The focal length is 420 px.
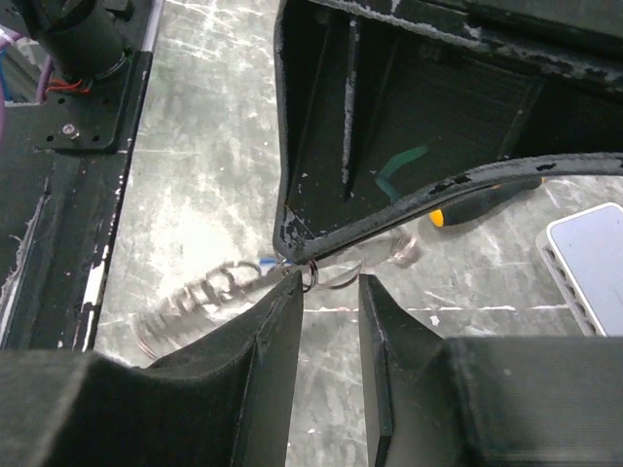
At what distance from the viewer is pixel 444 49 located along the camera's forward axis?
86 millimetres

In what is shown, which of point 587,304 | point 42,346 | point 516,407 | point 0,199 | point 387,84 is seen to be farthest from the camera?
point 0,199

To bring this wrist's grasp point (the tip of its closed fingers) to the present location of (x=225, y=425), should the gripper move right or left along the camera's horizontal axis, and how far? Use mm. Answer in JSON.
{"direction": "left", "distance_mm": 19}

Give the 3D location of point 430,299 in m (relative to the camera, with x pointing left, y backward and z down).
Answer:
(-0.092, -0.319, 0.051)

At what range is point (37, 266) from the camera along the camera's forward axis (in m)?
0.350

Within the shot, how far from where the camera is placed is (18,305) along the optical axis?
338 millimetres

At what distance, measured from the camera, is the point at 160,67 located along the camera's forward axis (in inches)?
16.63

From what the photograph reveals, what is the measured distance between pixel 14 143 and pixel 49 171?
4.8 cm

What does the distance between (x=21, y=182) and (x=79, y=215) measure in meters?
0.061

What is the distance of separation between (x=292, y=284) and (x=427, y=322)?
0.208 metres

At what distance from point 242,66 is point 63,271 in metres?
0.241

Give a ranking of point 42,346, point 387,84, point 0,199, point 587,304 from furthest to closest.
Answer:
point 0,199 > point 42,346 > point 587,304 > point 387,84

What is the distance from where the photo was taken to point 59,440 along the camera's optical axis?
0.033 metres

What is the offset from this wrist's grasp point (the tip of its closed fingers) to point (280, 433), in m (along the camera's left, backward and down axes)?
(0.014, 0.046, 0.031)

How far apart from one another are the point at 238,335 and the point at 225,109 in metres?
0.341

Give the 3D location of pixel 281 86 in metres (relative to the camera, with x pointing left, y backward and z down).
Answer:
(0.007, -0.109, -0.038)

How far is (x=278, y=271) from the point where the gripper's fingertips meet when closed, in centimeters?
18.8

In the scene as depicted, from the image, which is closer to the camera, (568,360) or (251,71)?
(568,360)

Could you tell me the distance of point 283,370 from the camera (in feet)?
0.354

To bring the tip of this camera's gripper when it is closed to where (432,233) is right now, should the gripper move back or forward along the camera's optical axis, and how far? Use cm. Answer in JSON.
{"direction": "forward", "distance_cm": 18.9}

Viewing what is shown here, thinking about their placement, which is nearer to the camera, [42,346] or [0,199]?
[42,346]

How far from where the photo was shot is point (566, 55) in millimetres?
62

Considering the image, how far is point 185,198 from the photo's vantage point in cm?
36.6

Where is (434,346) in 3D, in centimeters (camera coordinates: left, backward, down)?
(-2.3, -7.7, 2.1)

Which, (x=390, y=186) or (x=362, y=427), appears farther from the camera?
(x=362, y=427)

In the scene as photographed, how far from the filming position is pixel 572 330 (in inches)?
11.90

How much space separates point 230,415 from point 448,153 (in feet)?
0.221
